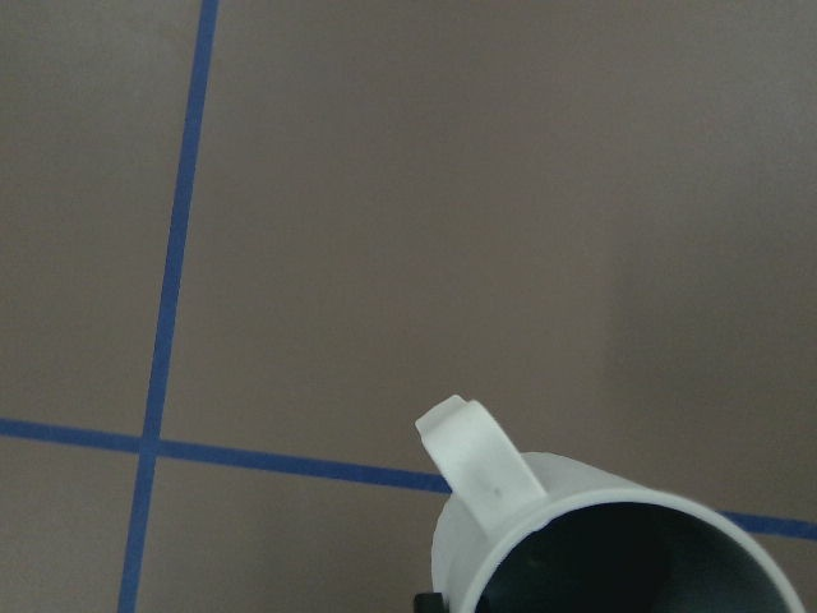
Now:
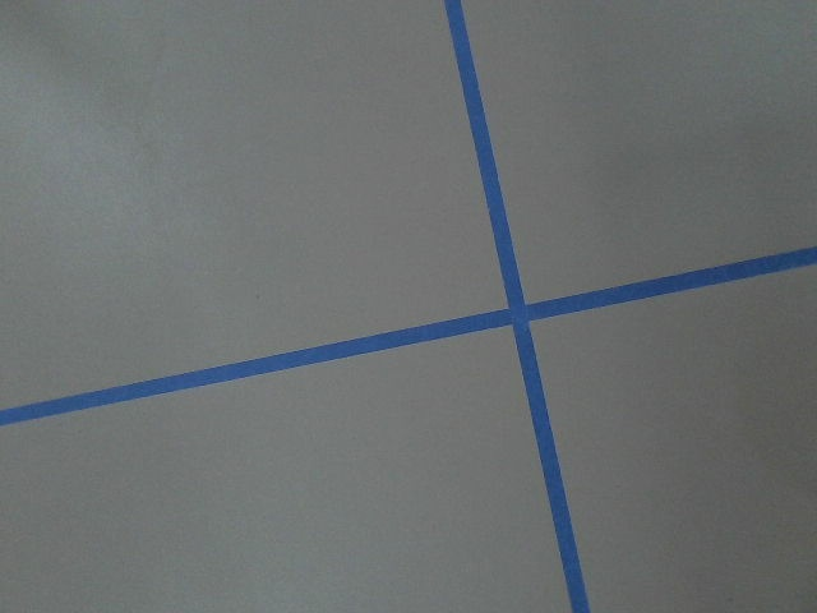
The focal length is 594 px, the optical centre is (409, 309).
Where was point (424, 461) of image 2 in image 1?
[12, 562]
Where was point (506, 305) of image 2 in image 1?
[140, 434]
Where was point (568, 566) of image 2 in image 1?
out of view
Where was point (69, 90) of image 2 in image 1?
out of view
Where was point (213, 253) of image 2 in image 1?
out of view
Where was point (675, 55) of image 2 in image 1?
[393, 242]
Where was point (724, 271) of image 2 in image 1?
[362, 472]
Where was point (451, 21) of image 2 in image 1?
[193, 125]
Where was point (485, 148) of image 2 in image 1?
[180, 268]
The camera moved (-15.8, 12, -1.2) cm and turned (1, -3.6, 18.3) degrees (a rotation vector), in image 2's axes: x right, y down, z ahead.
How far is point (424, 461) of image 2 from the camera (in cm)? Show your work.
In image 1: (12, 562)
Lens distortion: small
Without the rotation = (12, 562) rotated by (-1, 3.6, -18.3) degrees = (157, 669)
Parallax in x = 157 − 424 = -267 px
Pixels from centre = 157 − 409 = -252 px
Depth = (focal length × move right − pixels from centre × move ahead) / parallax = (594 × (-15.8) − (-252) × (-1.2)) / (-267) = (-9385.2 − 302.4) / (-267) = -9687.6 / (-267) = 36.3 cm
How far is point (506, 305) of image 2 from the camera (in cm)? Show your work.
In image 1: (140, 434)
Lens distortion: small
Without the rotation = (140, 434) rotated by (-1, 3.6, -18.3) degrees = (235, 513)
Parallax in x = 235 − 506 = -271 px
Pixels from centre = 235 − 409 = -174 px
Depth = (focal length × move right − pixels from centre × move ahead) / parallax = (594 × (-15.8) − (-174) × (-1.2)) / (-271) = (-9385.2 − 208.8) / (-271) = -9594 / (-271) = 35.4 cm
